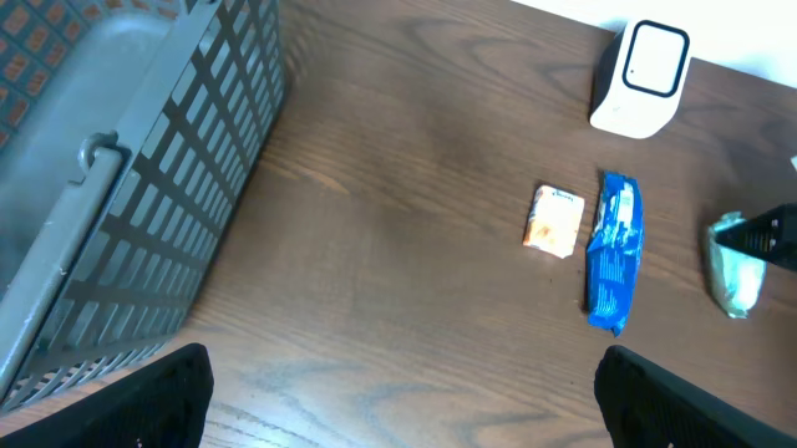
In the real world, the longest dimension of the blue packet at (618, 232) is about 184mm.
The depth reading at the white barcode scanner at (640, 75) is 483mm.
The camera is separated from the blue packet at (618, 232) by 473mm.
